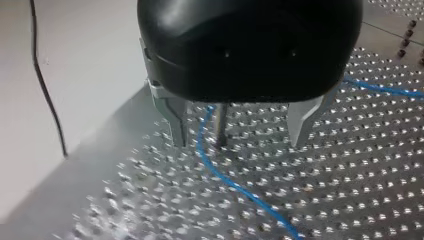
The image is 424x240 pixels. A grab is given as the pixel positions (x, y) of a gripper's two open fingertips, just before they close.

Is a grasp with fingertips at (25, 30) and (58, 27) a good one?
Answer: No

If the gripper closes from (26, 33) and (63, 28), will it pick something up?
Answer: No

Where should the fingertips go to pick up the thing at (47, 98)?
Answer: [[29, 68], [54, 63]]

